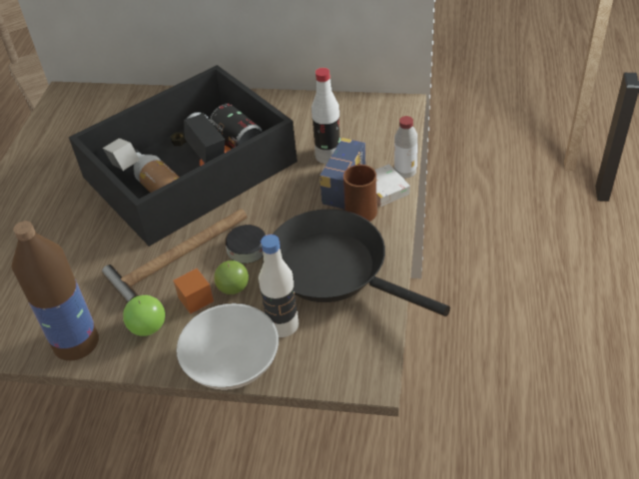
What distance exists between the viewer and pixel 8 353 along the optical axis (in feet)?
5.021

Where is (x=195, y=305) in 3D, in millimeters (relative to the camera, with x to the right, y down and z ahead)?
(-241, 129, 1564)

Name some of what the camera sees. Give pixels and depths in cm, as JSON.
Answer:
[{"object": "bowl", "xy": [228, 346], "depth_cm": 150.5}, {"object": "cube", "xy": [193, 290], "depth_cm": 154.2}]

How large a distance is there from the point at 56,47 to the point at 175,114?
409 millimetres

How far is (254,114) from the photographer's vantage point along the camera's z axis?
1892mm

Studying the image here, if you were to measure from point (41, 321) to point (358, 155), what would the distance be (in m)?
0.736

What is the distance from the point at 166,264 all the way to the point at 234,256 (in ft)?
0.462

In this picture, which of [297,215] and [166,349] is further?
[297,215]

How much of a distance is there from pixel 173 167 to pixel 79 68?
46.6cm

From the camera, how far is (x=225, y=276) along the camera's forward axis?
1.557m

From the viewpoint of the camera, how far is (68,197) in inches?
72.03

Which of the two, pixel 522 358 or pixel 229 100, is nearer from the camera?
pixel 229 100

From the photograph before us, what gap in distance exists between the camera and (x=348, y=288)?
1.585m

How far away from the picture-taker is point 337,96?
6.666ft

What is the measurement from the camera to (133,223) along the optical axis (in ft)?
5.608

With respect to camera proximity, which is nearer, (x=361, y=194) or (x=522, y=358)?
(x=361, y=194)

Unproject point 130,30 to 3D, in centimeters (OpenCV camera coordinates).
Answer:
(-47.0, -51.9, 200.3)

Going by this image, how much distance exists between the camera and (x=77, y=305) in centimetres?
143.8
